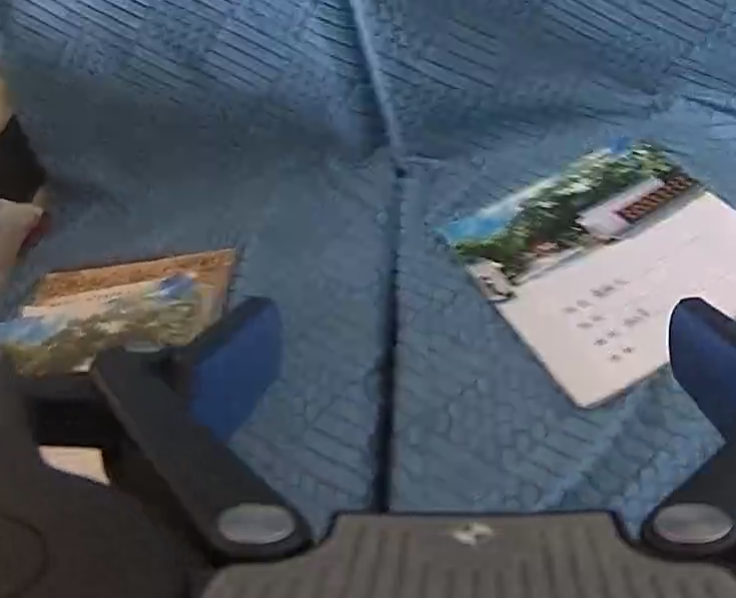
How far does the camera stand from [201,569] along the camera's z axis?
61 millimetres

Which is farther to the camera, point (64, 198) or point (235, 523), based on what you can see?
point (64, 198)

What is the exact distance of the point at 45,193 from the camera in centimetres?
69.0

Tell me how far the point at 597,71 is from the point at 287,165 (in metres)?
0.269

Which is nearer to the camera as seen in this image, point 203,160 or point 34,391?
point 34,391

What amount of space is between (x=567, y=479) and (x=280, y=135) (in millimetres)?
392

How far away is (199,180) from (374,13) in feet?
0.749

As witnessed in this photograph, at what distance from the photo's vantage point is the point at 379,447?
0.434m

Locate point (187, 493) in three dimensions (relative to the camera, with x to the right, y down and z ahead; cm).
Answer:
(-1.8, 1.9, 7.0)

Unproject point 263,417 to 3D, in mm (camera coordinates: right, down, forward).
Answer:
(-65, 75, 460)

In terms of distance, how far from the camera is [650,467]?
35.3 centimetres

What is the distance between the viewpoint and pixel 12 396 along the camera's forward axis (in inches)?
3.32

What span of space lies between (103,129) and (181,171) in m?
0.087

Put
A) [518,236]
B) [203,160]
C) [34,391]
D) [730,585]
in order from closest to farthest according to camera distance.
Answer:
[730,585] → [34,391] → [518,236] → [203,160]

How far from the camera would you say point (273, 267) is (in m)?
0.550

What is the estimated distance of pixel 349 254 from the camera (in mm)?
541

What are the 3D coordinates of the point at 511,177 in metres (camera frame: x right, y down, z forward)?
(0.106, -0.090, 0.543)

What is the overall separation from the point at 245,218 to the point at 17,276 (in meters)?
0.232

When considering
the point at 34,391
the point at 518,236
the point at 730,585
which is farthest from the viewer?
the point at 518,236

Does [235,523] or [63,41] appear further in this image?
[63,41]

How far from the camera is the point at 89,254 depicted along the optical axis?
625mm

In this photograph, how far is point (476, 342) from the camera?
0.455 metres

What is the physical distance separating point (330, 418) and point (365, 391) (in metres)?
0.028
